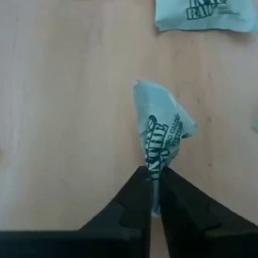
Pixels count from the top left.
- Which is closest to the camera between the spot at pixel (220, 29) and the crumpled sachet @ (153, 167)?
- the crumpled sachet @ (153, 167)
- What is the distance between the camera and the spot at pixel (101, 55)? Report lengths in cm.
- That's 13.3cm.
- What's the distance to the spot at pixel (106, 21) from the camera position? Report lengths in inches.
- The depth is 5.5in.
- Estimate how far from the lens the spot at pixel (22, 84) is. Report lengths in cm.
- The depth is 12.3cm.
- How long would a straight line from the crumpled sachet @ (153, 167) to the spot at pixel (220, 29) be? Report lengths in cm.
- approx 9.6cm
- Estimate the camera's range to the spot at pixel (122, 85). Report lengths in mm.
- The depth is 128mm.
